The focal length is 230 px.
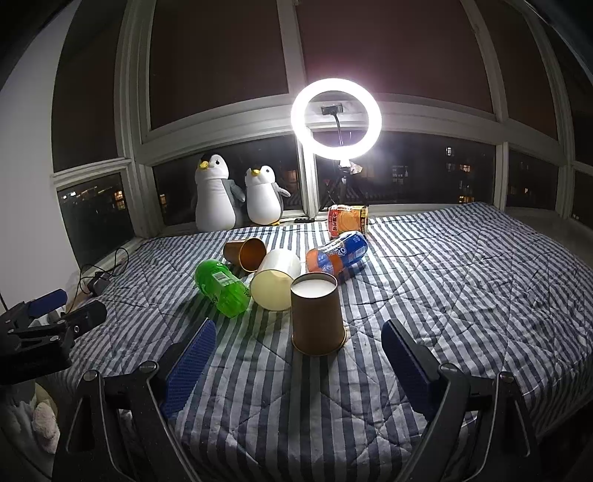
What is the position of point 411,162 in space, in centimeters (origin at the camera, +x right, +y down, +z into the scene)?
(44.2, -36.4, 75.4)

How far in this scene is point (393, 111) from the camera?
63.2 centimetres

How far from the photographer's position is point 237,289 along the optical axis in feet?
1.14

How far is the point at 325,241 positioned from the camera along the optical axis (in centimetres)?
59.5

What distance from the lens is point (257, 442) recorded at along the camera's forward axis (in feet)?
0.55

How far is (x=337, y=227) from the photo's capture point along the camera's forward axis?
0.58 metres

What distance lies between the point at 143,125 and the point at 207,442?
1.07 meters

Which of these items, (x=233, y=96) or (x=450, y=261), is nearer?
(x=450, y=261)

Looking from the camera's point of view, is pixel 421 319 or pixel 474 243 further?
pixel 474 243

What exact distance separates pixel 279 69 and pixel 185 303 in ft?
2.63

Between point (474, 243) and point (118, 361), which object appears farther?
point (474, 243)

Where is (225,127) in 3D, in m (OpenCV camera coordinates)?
(-0.260, -0.463, 0.695)

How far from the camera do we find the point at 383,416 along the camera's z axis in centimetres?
18.0

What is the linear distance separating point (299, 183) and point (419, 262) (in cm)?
54.4

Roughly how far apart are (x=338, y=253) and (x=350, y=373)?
8.82 inches

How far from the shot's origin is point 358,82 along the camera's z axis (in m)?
0.62

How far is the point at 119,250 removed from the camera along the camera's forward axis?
732mm
